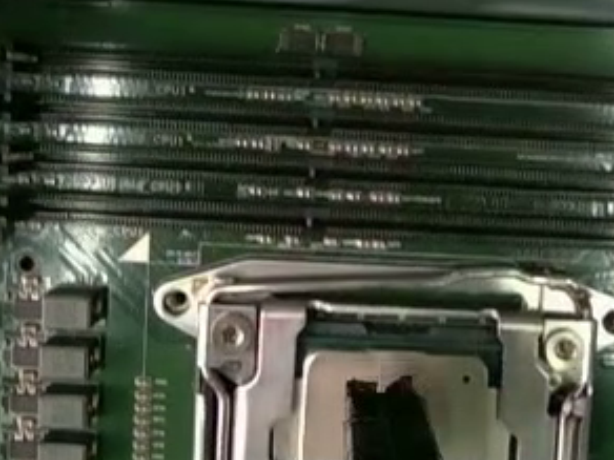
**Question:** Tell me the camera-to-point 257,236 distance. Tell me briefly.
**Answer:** I'd say 7.1 inches.

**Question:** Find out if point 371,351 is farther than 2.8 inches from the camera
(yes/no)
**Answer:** Yes

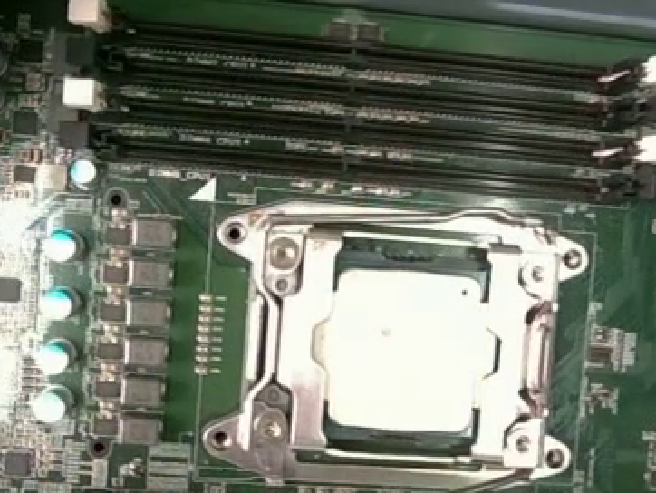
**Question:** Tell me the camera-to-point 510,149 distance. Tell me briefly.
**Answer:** I'd say 8.2 inches.

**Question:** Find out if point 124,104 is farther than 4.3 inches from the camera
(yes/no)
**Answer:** Yes

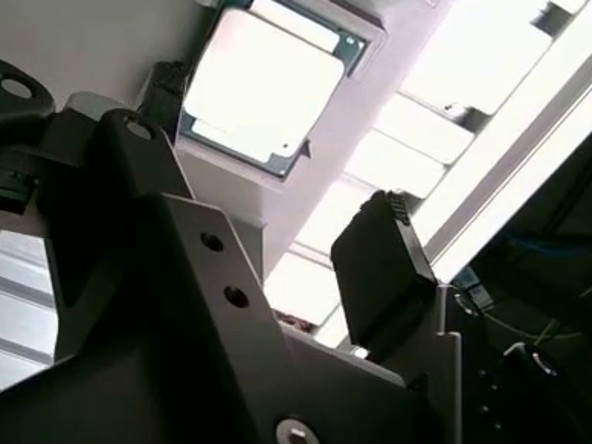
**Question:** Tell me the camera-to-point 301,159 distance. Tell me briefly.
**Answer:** I'd say 8.5 inches.

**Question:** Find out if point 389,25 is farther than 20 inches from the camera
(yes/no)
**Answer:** No

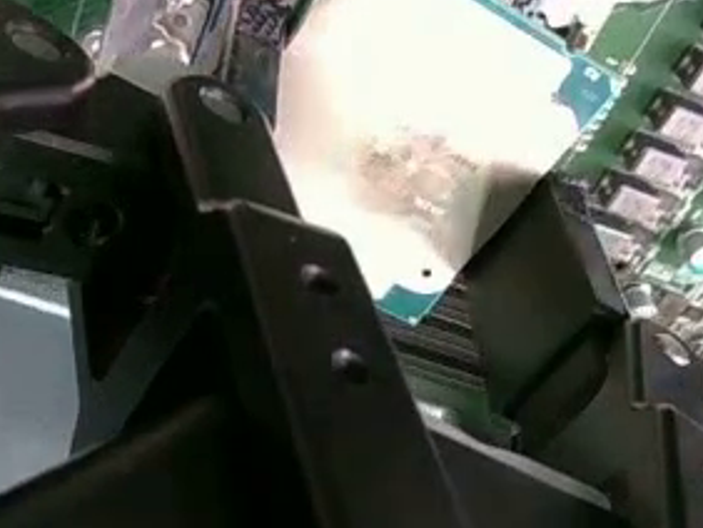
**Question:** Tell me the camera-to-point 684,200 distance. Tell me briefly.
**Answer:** I'd say 8.9 inches.

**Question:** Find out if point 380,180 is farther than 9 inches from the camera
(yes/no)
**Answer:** No

